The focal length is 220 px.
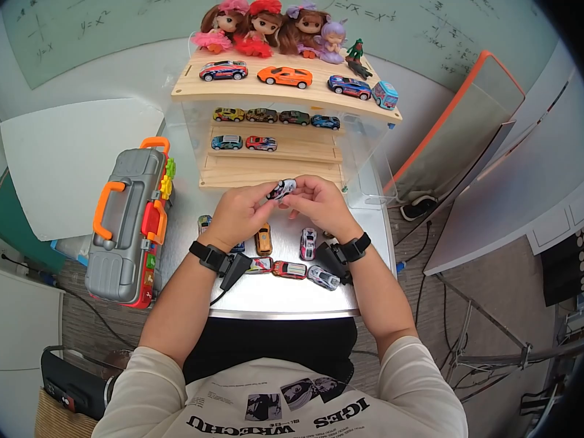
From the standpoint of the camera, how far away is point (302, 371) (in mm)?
335

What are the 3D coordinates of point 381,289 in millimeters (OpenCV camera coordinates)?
(161, 124, 363)

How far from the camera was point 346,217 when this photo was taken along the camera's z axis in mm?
372

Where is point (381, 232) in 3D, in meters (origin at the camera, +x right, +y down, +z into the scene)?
(0.210, 0.031, 0.499)

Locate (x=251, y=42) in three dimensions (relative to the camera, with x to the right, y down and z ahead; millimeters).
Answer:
(-55, -281, 269)

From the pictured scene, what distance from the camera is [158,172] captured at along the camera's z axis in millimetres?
322

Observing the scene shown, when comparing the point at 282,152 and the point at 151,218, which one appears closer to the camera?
the point at 151,218

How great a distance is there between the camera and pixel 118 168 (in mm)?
291

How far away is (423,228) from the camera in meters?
1.457

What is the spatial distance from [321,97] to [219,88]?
0.134m

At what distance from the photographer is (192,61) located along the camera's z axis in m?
0.262

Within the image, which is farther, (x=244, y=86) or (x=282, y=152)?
(x=282, y=152)

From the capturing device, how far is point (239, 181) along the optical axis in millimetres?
459

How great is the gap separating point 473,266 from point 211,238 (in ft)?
6.937

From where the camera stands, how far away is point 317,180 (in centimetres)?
38.1

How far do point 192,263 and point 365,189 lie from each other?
0.426 metres

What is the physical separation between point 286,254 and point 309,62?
0.353 m

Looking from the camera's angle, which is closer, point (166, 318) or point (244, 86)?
point (244, 86)

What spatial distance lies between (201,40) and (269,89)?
0.157 metres

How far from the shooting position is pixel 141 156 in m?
0.308

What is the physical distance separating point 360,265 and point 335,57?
0.367 meters

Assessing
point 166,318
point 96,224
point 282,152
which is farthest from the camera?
point 282,152

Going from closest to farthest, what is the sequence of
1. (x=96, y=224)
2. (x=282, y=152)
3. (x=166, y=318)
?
(x=96, y=224) → (x=166, y=318) → (x=282, y=152)
